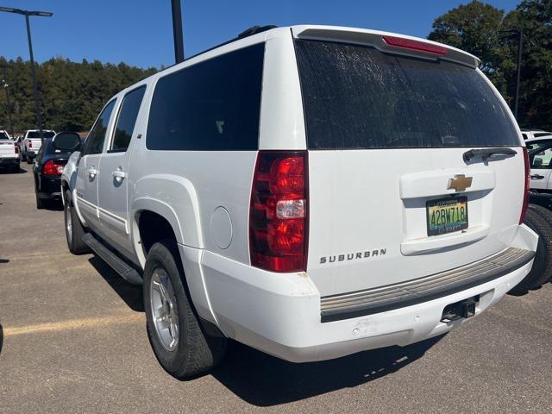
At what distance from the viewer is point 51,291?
464cm

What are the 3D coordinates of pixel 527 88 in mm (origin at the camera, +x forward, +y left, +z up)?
(34625, -19333, 9119)

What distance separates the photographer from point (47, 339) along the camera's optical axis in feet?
11.6

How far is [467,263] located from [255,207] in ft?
4.70

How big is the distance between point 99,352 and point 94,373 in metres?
0.32

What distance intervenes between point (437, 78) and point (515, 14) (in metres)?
43.0

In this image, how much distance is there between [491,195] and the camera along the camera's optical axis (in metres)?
2.68

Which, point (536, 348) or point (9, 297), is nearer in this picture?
point (536, 348)

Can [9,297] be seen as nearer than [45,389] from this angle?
No

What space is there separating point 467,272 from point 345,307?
951 millimetres

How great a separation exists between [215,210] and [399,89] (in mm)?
1181

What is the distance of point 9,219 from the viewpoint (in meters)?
8.91

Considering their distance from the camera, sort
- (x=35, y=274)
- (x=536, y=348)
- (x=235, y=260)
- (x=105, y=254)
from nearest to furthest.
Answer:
(x=235, y=260)
(x=536, y=348)
(x=105, y=254)
(x=35, y=274)

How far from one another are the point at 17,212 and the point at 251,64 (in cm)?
926

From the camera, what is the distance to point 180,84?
3.02m

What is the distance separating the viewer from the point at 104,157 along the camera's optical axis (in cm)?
411

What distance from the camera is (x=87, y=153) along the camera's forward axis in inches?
196

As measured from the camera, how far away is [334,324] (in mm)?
2037

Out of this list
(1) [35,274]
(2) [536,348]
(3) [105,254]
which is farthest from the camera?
(1) [35,274]

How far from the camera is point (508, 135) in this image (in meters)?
2.97

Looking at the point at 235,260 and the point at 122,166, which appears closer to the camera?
the point at 235,260

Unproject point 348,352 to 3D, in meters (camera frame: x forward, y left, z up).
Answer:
(2.16, -0.35, -0.70)

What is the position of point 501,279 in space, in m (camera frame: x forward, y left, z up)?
(2.69, -1.35, -0.43)
